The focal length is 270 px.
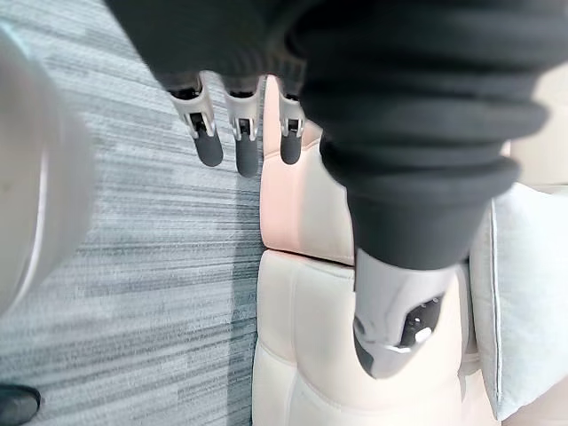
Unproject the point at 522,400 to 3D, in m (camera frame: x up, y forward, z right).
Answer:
(-0.310, 0.453, 0.397)

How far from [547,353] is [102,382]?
77.6 cm

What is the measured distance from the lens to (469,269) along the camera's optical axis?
1.692 feet

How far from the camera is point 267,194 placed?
23.68 inches

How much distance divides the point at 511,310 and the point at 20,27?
3.119 ft

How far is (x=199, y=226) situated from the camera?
2.005ft

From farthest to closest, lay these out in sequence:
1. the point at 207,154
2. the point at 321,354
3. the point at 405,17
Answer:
the point at 321,354 > the point at 207,154 > the point at 405,17

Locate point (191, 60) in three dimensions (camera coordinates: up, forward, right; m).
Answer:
(0.044, 0.076, -0.028)

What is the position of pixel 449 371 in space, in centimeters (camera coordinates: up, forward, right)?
(-24.7, 43.7, 25.9)

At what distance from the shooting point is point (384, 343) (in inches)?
3.21

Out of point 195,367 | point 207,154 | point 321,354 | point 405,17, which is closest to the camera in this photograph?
point 405,17

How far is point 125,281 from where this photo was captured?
0.53m

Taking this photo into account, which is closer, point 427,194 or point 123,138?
point 427,194

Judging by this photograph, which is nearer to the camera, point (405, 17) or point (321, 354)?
point (405, 17)

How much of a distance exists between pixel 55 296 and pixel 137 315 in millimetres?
137

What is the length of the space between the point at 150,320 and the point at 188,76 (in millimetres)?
578

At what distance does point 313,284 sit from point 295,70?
41.6 cm

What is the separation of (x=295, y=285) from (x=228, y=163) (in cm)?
34.2

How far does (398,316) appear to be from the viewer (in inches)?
2.85

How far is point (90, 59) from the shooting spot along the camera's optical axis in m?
0.49

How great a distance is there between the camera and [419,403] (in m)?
0.39

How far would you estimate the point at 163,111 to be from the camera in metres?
0.57

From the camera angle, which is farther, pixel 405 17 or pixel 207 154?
pixel 207 154
